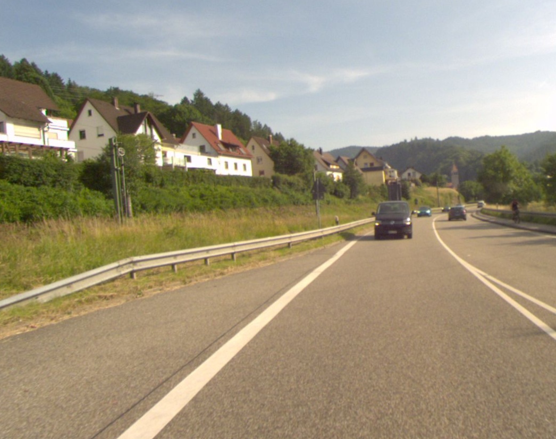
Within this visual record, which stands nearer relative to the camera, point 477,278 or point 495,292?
point 495,292

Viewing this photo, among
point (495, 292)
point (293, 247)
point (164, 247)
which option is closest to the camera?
point (495, 292)

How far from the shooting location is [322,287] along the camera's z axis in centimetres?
1054

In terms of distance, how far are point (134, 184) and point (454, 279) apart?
1529 inches

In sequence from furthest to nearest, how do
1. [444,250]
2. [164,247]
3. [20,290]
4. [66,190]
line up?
[66,190]
[444,250]
[164,247]
[20,290]

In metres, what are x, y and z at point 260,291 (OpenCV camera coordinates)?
(-0.22, 1.53, 10.63)

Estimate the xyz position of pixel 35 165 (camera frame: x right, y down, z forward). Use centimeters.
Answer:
(-1726, -411, 4082)

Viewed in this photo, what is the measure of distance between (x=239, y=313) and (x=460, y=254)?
996cm

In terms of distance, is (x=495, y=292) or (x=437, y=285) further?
(x=437, y=285)

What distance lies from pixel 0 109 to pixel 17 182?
53.0 ft

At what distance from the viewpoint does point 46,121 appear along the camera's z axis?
5546cm

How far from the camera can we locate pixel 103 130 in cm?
6922

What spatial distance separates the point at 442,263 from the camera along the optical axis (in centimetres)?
1353

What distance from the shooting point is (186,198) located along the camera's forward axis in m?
53.2

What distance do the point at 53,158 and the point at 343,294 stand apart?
42.1 m

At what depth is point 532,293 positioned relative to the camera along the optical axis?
8.43 metres

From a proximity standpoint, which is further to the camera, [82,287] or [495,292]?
[82,287]

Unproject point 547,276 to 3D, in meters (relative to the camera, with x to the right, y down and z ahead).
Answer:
(6.31, 1.33, 10.21)

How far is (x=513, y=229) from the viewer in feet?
85.4

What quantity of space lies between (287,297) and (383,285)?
2076 mm

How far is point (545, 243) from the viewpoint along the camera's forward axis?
57.3 feet

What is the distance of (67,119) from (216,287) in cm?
5460

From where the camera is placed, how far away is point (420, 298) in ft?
28.2
